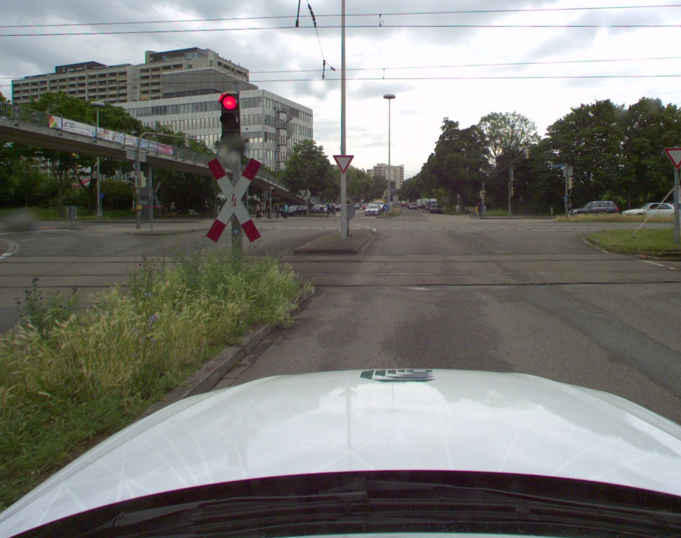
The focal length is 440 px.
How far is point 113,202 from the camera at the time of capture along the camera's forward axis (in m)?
66.9

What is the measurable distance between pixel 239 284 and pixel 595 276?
282 inches

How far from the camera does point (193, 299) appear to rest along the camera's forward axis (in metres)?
5.15

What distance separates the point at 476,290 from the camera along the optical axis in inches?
299

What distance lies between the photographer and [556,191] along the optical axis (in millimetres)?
57924

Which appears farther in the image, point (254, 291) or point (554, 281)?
point (554, 281)

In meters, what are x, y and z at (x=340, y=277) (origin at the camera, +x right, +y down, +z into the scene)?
(0.08, 0.14, 9.31)

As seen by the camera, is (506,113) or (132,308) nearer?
(132,308)

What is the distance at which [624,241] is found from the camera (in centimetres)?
1425

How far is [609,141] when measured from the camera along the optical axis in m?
46.0

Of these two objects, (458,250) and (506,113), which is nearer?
(458,250)

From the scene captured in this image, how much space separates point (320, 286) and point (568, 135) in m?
51.0

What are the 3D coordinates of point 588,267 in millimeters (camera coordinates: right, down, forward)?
(5796, -13, 9823)

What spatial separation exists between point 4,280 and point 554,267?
11.9 meters

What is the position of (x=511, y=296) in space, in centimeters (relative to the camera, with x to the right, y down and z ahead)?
(279, 43, 699)

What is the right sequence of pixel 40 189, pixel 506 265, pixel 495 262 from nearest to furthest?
pixel 506 265, pixel 495 262, pixel 40 189

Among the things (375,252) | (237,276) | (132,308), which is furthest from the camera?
(375,252)

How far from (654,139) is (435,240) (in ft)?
154

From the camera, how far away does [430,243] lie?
15.4 meters

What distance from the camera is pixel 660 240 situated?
46.8 ft

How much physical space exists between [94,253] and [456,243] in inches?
468

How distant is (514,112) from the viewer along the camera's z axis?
200ft

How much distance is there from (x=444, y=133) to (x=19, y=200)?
67.7m
